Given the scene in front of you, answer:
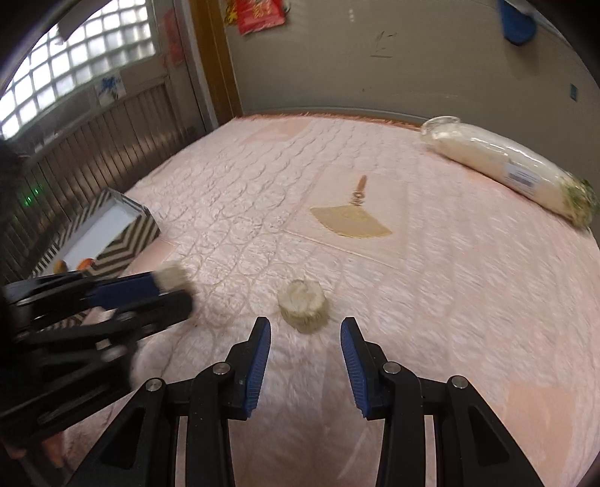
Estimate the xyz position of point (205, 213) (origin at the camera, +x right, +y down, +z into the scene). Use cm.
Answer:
(-10.5, -5.8, 23.4)

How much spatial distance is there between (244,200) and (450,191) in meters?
0.236

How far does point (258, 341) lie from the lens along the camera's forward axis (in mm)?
97

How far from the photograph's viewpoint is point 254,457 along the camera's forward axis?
0.091m

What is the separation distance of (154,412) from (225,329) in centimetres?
9.5

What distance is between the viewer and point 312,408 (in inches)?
4.25

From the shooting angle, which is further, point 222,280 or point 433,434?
point 222,280

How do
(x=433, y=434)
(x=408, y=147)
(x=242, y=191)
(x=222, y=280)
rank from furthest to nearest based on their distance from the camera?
(x=408, y=147) > (x=242, y=191) > (x=222, y=280) > (x=433, y=434)

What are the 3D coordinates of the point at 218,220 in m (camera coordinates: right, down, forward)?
(-0.084, -0.047, 0.221)

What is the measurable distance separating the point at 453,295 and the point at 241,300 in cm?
15.2

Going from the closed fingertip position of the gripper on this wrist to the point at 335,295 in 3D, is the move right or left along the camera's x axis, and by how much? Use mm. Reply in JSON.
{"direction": "right", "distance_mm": 22}

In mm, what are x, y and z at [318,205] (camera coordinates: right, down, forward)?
(16, -59, 218)

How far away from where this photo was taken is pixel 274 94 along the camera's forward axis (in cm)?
56.2

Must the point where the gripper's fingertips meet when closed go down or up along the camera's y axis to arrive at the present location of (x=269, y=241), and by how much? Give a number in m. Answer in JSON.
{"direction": "up", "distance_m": 0.058}

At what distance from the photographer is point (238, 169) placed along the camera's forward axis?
295mm

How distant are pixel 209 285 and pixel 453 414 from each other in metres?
0.173

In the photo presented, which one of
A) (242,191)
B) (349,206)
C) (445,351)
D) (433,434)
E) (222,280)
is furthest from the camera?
(242,191)

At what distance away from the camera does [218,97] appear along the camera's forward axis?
55.0 centimetres

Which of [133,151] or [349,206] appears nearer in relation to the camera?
[349,206]

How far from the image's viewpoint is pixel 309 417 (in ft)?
0.344

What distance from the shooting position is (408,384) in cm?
6.6

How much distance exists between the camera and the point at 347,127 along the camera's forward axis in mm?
362

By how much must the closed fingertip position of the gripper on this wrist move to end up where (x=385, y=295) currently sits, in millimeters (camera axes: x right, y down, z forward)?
(55, -17, 18)

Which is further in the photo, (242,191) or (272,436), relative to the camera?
(242,191)

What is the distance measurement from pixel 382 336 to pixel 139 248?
244 millimetres

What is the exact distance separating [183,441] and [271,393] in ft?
0.225

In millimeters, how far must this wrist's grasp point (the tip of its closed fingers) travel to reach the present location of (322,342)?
15
